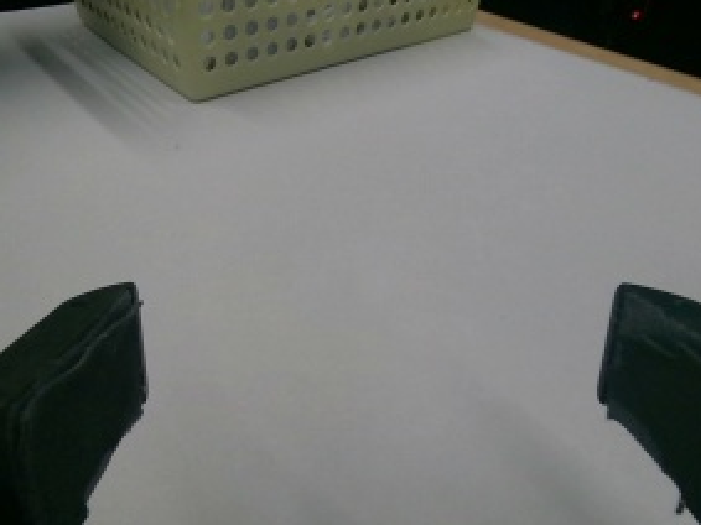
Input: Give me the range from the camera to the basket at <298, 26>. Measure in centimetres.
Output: Maybe 34 centimetres.
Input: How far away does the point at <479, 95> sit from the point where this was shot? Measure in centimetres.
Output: 36 centimetres, roughly.
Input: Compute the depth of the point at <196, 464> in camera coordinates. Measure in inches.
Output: It's about 6 inches away.
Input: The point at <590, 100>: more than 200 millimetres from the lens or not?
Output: yes
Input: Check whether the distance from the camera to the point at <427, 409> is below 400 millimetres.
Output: yes
